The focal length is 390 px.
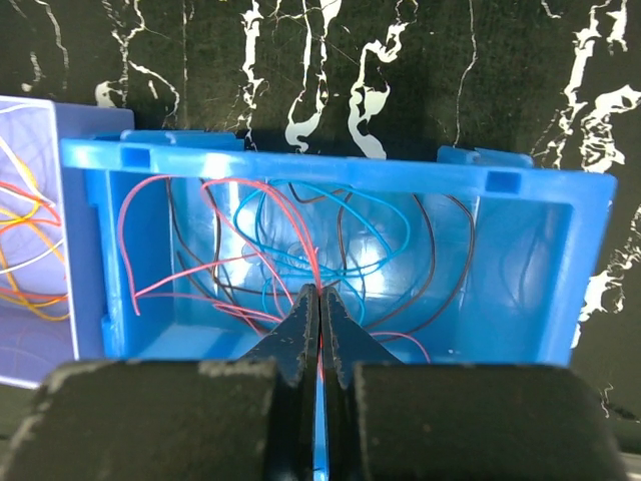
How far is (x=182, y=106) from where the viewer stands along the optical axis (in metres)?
0.253

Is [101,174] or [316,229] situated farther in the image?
[316,229]

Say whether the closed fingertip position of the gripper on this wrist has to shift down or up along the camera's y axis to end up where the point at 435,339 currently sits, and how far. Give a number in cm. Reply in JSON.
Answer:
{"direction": "down", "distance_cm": 4.6}

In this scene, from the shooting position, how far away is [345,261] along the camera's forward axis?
263 mm

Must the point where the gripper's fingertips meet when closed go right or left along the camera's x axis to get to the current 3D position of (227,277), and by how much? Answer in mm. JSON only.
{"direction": "left", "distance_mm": 66}

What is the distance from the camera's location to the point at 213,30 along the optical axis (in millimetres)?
238

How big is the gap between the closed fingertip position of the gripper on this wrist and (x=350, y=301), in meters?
0.123

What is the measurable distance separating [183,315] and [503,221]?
0.740 ft

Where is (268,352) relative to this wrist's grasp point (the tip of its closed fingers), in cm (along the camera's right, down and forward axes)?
(-1.0, 0.4, -6.4)

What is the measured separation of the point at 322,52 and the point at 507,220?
0.473 feet

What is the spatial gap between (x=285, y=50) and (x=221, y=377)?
0.775ft

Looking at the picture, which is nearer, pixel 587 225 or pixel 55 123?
pixel 587 225

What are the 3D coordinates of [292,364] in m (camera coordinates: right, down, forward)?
(-0.006, 0.025, 0.081)

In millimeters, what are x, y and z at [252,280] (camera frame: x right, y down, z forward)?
(-50, 25, 275)

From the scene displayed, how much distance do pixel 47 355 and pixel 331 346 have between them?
25.5 centimetres

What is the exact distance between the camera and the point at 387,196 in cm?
24.8

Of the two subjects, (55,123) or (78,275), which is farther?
(78,275)

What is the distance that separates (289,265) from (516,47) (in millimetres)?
188

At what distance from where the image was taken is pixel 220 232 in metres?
0.269

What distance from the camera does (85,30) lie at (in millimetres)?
247

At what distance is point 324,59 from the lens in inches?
9.23

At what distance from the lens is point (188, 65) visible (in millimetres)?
245

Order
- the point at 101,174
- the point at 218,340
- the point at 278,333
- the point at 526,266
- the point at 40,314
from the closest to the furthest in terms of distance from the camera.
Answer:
the point at 278,333, the point at 526,266, the point at 101,174, the point at 218,340, the point at 40,314

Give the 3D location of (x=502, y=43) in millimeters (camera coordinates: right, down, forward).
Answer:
(101, -114, 220)

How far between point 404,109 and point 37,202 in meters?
0.261

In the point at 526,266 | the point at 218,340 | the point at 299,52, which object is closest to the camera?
the point at 526,266

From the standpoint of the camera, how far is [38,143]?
0.265 metres
